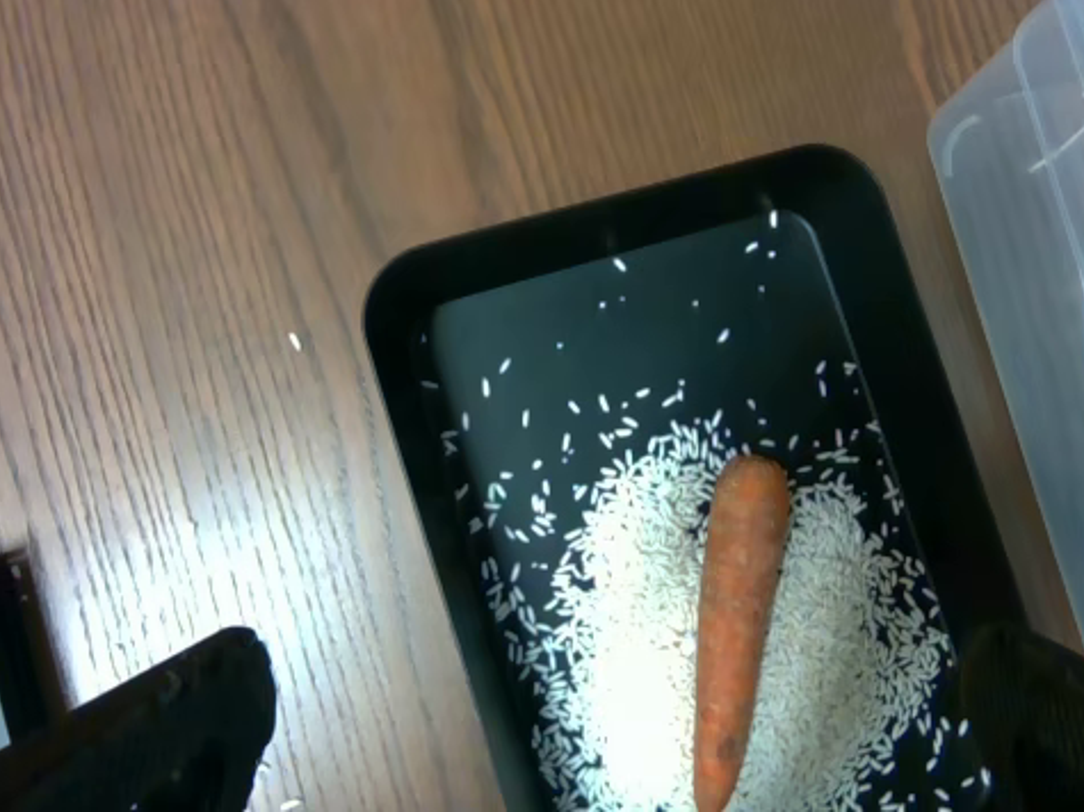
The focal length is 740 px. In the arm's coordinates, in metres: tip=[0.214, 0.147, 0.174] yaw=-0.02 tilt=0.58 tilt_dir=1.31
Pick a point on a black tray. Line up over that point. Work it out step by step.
Black tray: pixel (818, 302)
Spot straight below the gripper: (532, 547)
Gap right in the picture ≈ 0.111 m
Gap up in the picture ≈ 0.096 m
Picture right, in the arm's axes = (cos(yaw), sin(yaw)) = (cos(-0.02), sin(-0.02)) = (1.000, -0.020)
Picture up, in the arm's axes = (-sin(yaw), cos(yaw)) = (0.020, 1.000)
Move = gap right × picture right + gap up × picture up = 0.111 × (1.000, -0.020) + 0.096 × (0.020, 1.000) = (0.113, 0.094) m
Goal = tip + move = (0.214, 0.147) + (0.113, 0.094) = (0.327, 0.241) m
Length of the move = √(0.113² + 0.094²) = 0.147 m
Lined up to begin with (within 0.02 m)? 0.147 ≥ 0.02, so no
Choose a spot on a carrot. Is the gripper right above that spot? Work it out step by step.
Carrot: pixel (751, 493)
Spot straight below the gripper: (532, 547)
Gap right in the picture ≈ 0.075 m
Gap up in the picture ≈ 0.020 m
Picture right, in the arm's axes = (cos(yaw), sin(yaw)) = (cos(-0.02), sin(-0.02)) = (1.000, -0.020)
Picture up, in the arm's axes = (-sin(yaw), cos(yaw)) = (0.020, 1.000)
Move = gap right × picture right + gap up × picture up = 0.075 × (1.000, -0.020) + 0.020 × (0.020, 1.000) = (0.075, 0.018) m
Goal = tip + move = (0.214, 0.147) + (0.075, 0.018) = (0.289, 0.165) m
Length of the move = √(0.075² + 0.018²) = 0.077 m
Lined up (within 0.02 m)? 0.077 ≥ 0.02, so no
